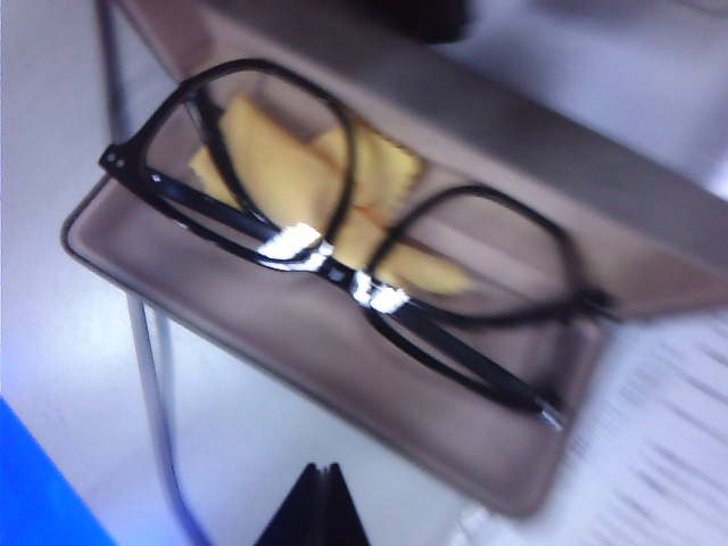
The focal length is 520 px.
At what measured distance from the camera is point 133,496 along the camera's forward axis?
0.687 ft

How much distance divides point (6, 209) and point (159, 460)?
118 mm

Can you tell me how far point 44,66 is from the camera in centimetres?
19.8

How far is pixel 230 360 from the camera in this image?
19.8 cm

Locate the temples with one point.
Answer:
(465, 354)

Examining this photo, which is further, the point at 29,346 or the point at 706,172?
the point at 29,346

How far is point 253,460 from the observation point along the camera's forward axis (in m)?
0.20

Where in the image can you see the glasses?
(340, 267)

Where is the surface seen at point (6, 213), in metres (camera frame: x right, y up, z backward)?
(-0.146, 0.023, -0.208)

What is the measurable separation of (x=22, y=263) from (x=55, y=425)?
68 millimetres

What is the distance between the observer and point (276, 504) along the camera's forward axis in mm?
199

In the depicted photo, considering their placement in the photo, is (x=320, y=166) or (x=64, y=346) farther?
(x=64, y=346)

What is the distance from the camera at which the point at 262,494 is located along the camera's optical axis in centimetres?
20.0

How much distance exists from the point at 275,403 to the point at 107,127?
122mm

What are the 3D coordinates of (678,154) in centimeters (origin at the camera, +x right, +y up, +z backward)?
(9.8, 3.7, -16.6)

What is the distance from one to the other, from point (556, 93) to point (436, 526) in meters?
0.16

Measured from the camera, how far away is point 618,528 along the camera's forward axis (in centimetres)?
17.2

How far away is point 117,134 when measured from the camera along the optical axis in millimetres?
196

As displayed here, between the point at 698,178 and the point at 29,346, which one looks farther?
the point at 29,346

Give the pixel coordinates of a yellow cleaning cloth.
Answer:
(284, 171)
